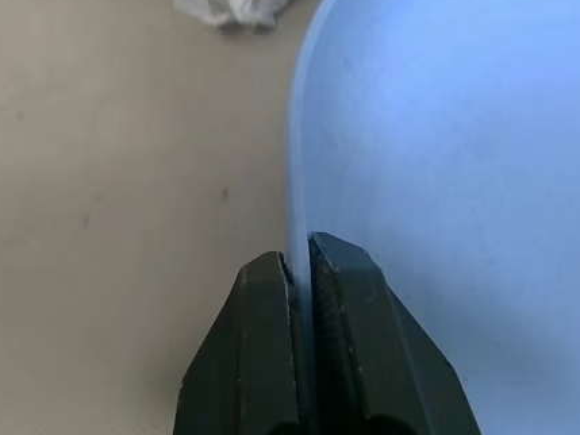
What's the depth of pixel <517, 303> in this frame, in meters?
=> about 0.112 m
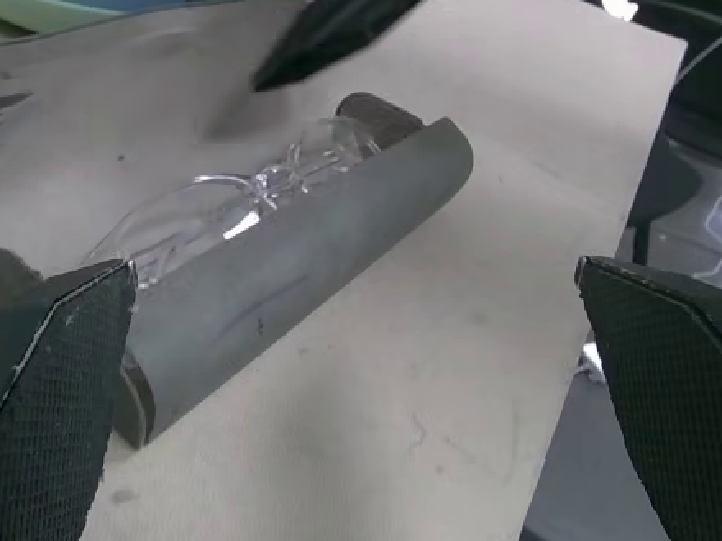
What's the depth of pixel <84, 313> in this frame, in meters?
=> about 0.079 m
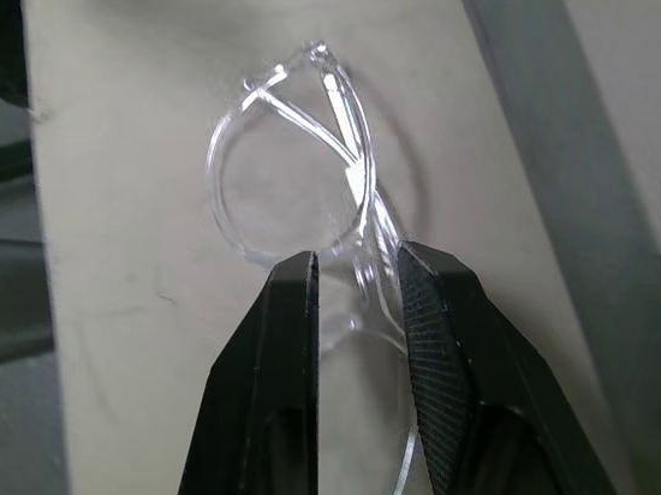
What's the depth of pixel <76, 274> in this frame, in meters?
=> about 0.128 m
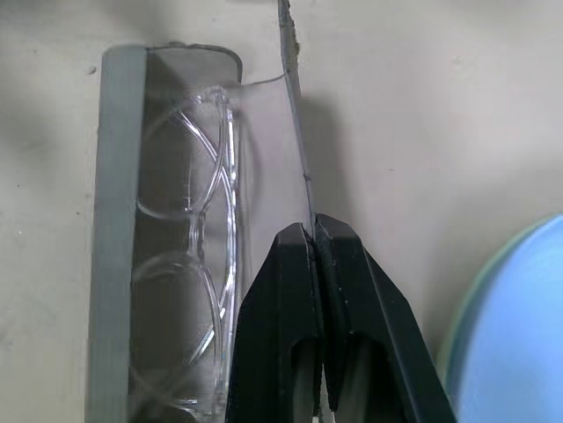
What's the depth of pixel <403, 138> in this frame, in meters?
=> about 0.192 m
